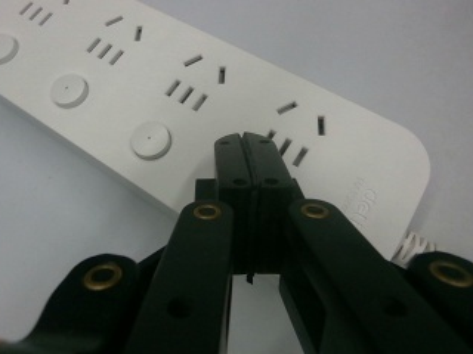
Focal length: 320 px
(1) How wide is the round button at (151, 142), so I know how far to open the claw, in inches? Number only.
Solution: 0.6
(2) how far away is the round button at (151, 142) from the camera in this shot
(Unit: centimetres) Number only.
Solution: 11.6
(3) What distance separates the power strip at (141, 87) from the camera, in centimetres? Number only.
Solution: 12.5
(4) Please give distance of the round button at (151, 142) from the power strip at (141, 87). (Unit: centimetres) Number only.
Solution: 2.5
